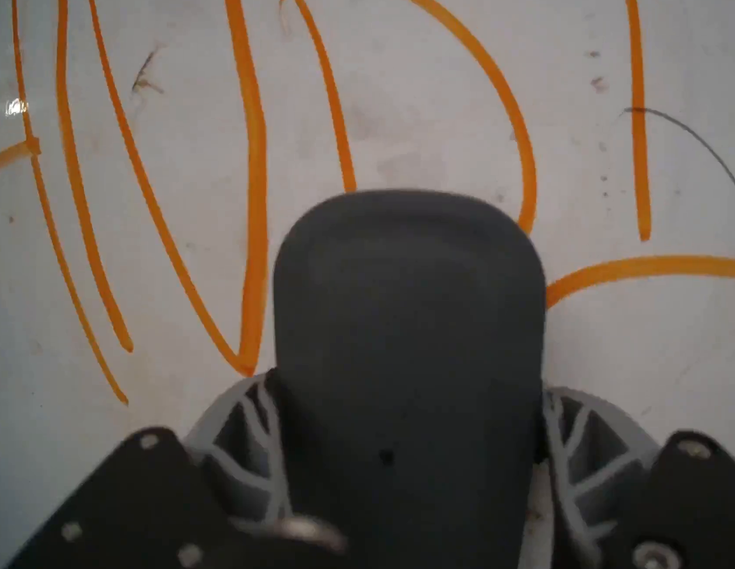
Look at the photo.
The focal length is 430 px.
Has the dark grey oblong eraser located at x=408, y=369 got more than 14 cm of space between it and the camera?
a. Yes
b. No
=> b
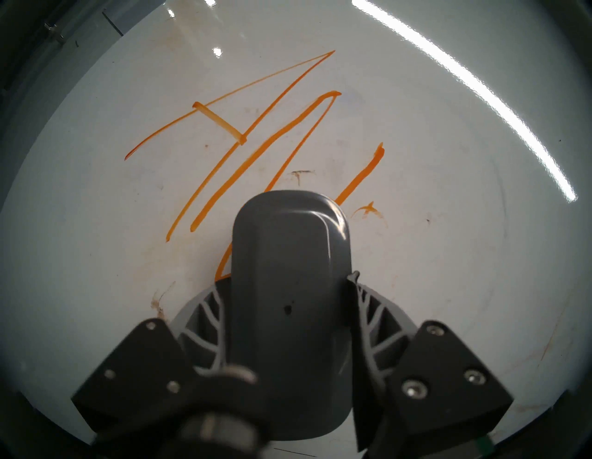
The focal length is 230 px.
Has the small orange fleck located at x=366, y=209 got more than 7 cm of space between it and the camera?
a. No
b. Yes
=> b
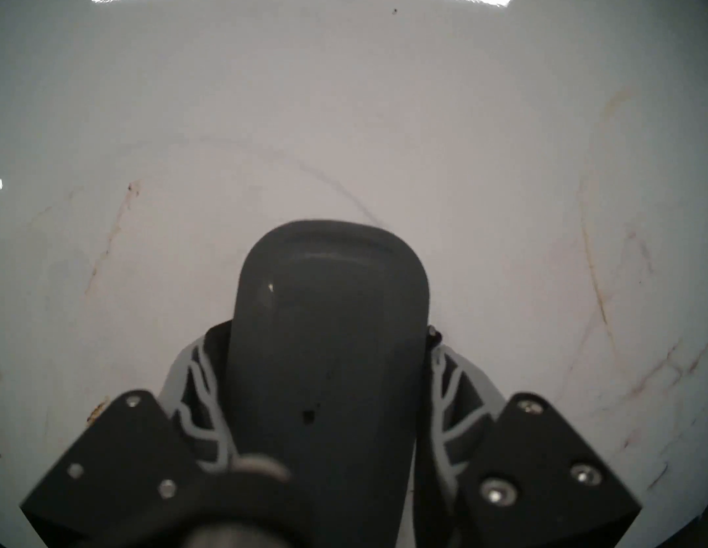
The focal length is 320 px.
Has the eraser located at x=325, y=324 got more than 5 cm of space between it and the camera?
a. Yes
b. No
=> a
